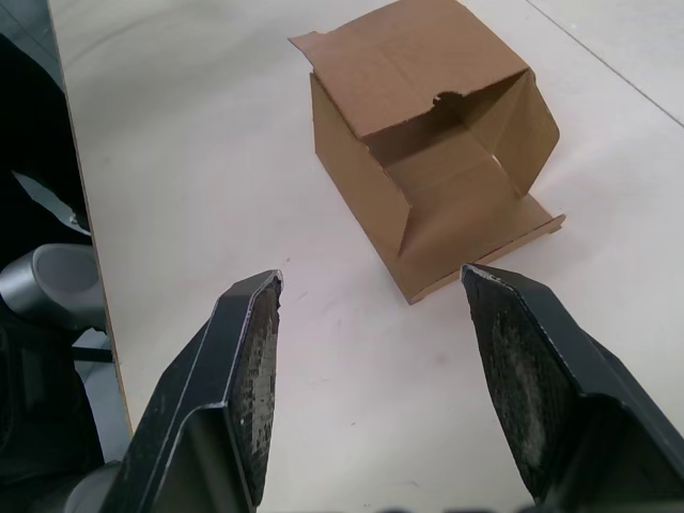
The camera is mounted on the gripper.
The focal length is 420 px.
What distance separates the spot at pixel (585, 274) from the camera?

229 millimeters

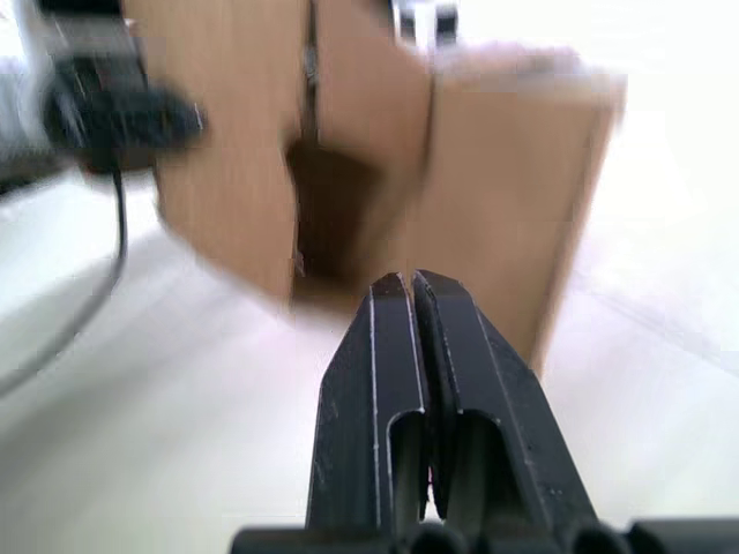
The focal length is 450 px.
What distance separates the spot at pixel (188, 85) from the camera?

165 millimeters

